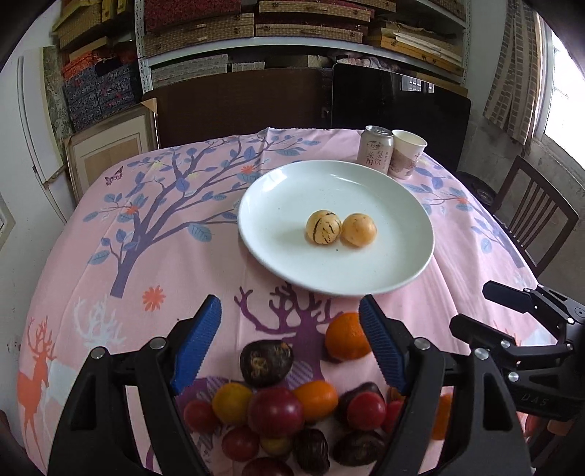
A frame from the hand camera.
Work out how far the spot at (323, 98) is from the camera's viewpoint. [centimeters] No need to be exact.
About 95 cm from the camera.
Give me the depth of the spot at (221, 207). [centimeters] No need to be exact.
About 33 cm from the camera.
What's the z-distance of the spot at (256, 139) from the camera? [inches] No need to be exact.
It's about 19 in away.
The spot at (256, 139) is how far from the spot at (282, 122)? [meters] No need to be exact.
Roughly 0.64 m.
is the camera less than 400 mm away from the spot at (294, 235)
Yes.
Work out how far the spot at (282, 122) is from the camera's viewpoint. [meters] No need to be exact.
I'd say 1.01 m.
